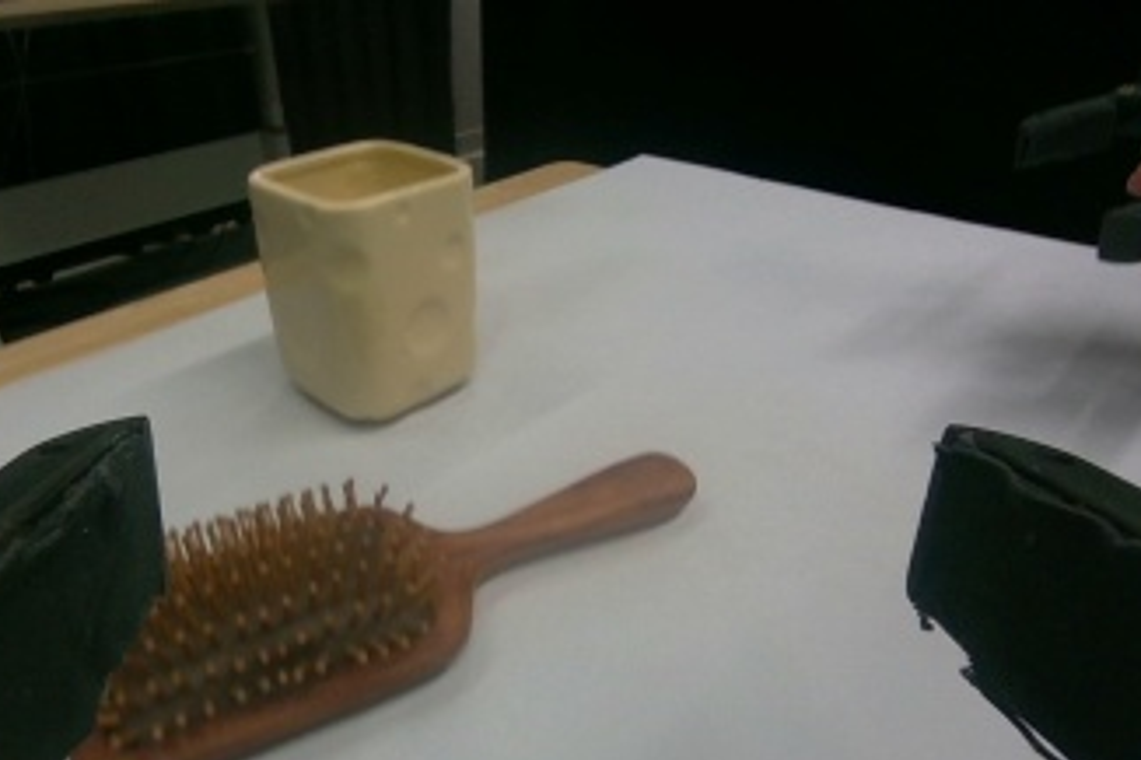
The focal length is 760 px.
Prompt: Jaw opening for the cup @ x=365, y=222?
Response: roughly 0.098 metres

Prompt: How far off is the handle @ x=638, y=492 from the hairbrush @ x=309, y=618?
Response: roughly 0.135 metres

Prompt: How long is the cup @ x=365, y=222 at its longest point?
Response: roughly 0.141 metres

